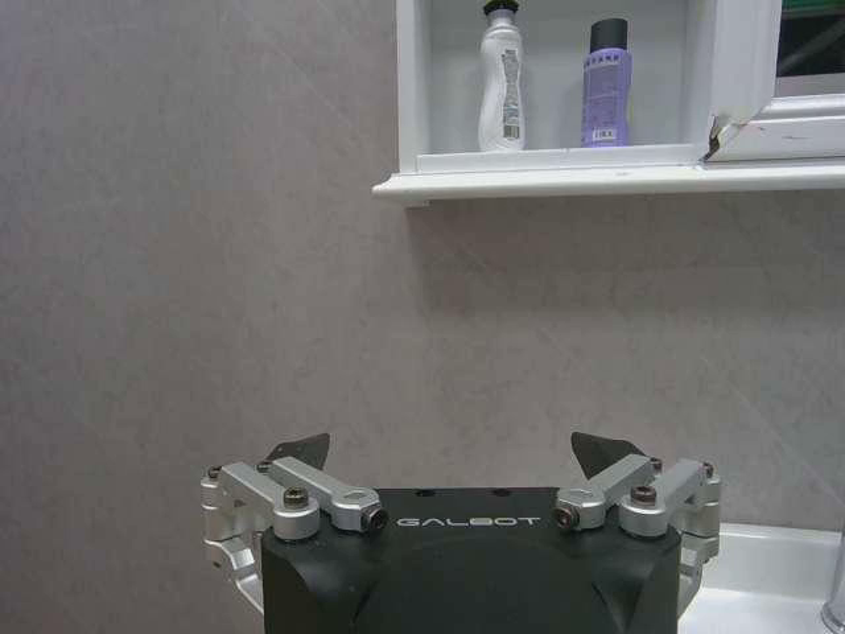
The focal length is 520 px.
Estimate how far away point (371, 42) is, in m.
0.581
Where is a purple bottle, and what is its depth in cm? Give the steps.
Position in the image: (602, 119)
Opposite edges: (583, 82), (629, 84)
Apparent size = √((629 - 583)² + (84 - 82)²) = 46 px
Real size ≈ 4.1 cm
Depth = focal length · real size / apparent size = 520 · 4.1 / 46 = 46.3 cm
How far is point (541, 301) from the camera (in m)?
0.583
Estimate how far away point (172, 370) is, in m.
0.686
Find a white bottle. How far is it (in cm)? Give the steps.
Position in the image: (503, 118)
Opposite edges: (483, 75), (520, 75)
Apparent size = 520 - 483 = 37 px
Real size ≈ 3.5 cm
Depth = focal length · real size / apparent size = 520 · 3.5 / 37 = 49.2 cm
